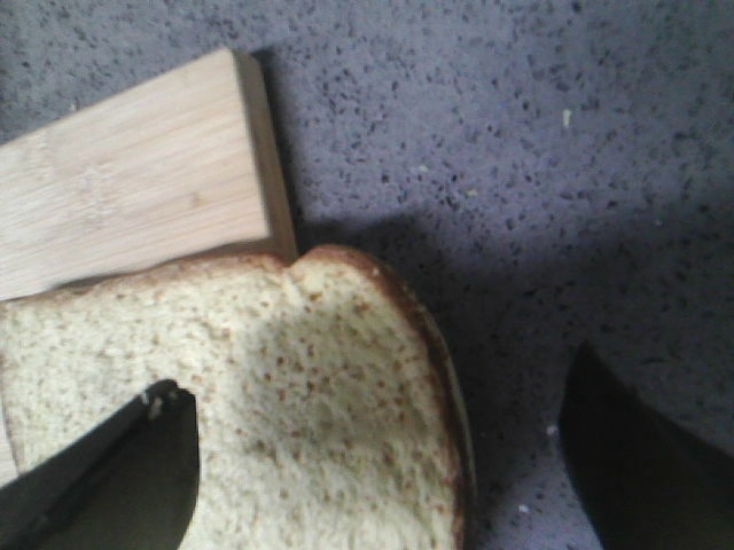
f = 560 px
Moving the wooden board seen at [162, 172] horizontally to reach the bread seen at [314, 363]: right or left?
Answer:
right
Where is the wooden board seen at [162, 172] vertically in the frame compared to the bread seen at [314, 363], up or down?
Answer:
up
